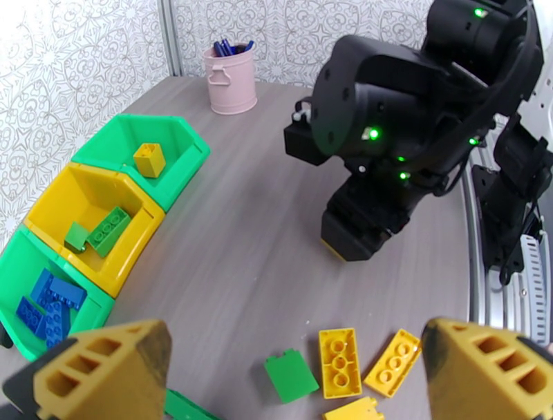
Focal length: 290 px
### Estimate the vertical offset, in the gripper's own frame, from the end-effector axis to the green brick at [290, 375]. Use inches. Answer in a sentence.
The up/down offset of the green brick at [290, 375] from the tool axis, in the tool frame, is 5.2 inches down.

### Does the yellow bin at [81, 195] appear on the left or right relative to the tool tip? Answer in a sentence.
To grasp the yellow bin at [81, 195], the jaws have to slide left.

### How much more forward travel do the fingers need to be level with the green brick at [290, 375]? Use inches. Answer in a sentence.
Depth-wise, along the approach, the green brick at [290, 375] lies in front of the fingers by 2.2 inches.

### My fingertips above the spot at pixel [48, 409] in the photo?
Yes.

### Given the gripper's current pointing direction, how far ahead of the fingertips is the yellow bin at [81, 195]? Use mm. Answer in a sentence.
Looking down the gripper's axis, the fingertips are behind the yellow bin at [81, 195] by 253 millimeters.

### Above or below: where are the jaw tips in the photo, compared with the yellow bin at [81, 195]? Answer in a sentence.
In the photo, the jaw tips are below the yellow bin at [81, 195].

